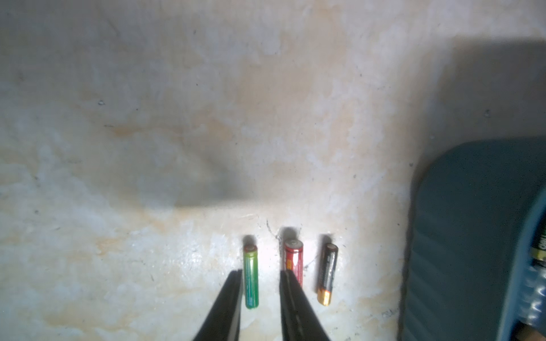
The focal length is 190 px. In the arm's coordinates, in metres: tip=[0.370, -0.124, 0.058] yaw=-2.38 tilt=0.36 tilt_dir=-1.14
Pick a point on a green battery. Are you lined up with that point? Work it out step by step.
Green battery: at (251, 278)
Going straight down, the gripper lands at: (259, 238)
Error right in the image ≈ -0.006 m
Error up in the image ≈ -0.023 m
Image right, in the arm's axes = (cos(yaw), sin(yaw)) = (cos(-2.38), sin(-2.38)) = (-0.724, -0.690)
Image up, in the arm's axes = (-sin(yaw), cos(yaw)) = (0.690, -0.724)
Move = error right × image right + error up × image up = -0.006 × (-0.724, -0.690) + (-0.023) × (0.690, -0.724) = (-0.012, 0.021) m
Goal = tip + move = (0.370, -0.124) + (-0.012, 0.021) = (0.358, -0.103) m
Length of the move = √((-0.012)² + 0.021²) = 0.024 m
Lined up (within 0.02 m)? 0.024 ≥ 0.02, so no
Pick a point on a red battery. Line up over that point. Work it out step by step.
Red battery: at (294, 255)
Going straight down, the gripper lands at: (259, 238)
Error right in the image ≈ 0.022 m
Error up in the image ≈ -0.007 m
Image right, in the arm's axes = (cos(yaw), sin(yaw)) = (cos(-2.38), sin(-2.38)) = (-0.724, -0.690)
Image up, in the arm's axes = (-sin(yaw), cos(yaw)) = (0.690, -0.724)
Move = error right × image right + error up × image up = 0.022 × (-0.724, -0.690) + (-0.007) × (0.690, -0.724) = (-0.021, -0.010) m
Goal = tip + move = (0.370, -0.124) + (-0.021, -0.010) = (0.349, -0.134) m
Length of the move = √((-0.021)² + (-0.010)²) = 0.023 m
Lined up before the move (within 0.02 m)? 0.023 ≥ 0.02, so no
